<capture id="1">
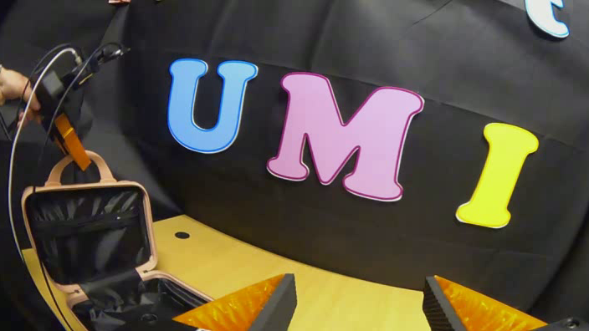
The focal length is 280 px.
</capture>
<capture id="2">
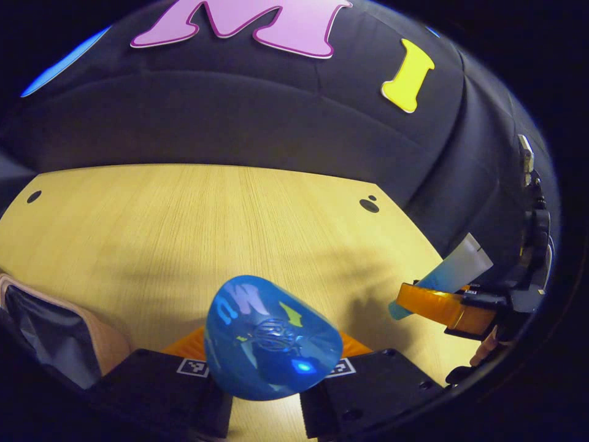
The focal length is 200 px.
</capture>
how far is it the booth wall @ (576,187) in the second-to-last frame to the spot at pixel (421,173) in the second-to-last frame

My estimate is 45.0 cm.

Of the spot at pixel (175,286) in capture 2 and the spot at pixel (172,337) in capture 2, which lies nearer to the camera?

The spot at pixel (172,337) in capture 2 is in front.

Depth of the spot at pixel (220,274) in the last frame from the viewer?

Depth: 21.2 cm.

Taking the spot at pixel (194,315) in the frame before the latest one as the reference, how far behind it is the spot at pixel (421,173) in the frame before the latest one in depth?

Something like 47.9 cm.

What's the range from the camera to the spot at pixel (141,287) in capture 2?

Somewhere near 16.1 cm.

